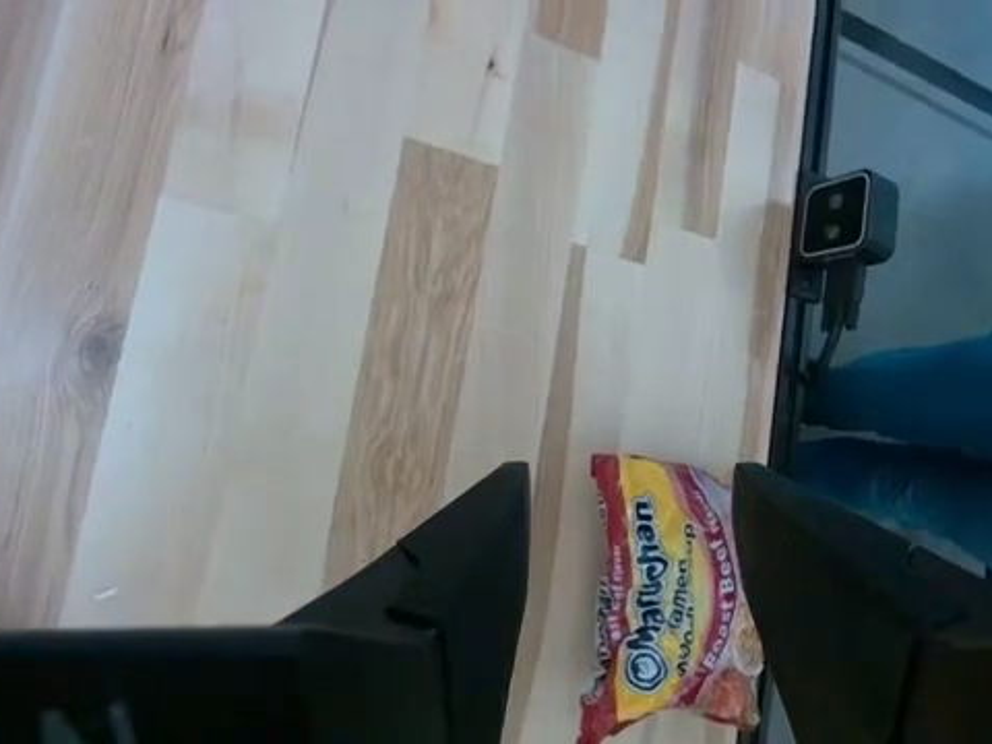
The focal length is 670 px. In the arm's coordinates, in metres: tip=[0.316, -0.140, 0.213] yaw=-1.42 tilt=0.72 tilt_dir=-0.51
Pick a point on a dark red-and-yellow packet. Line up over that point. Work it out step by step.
Dark red-and-yellow packet: pixel (668, 600)
Where the gripper would land: (367, 509)
Gap right in the picture ≈ 0.125 m
Gap up in the picture ≈ -0.040 m
Picture right, in the arm's axes = (cos(yaw), sin(yaw)) = (cos(-1.42), sin(-1.42)) = (0.150, -0.989)
Picture up, in the arm's axes = (-sin(yaw), cos(yaw)) = (0.989, 0.150)
Move = gap right × picture right + gap up × picture up = 0.125 × (0.150, -0.989) + (-0.040) × (0.989, 0.150) = (-0.021, -0.130) m
Target = tip + move = (0.316, -0.140) + (-0.021, -0.130) = (0.295, -0.270) m
Distance to move = √((-0.021)² + (-0.130)²) = 0.132 m
Lined up already (within 0.02 m)? 0.132 ≥ 0.02, so no
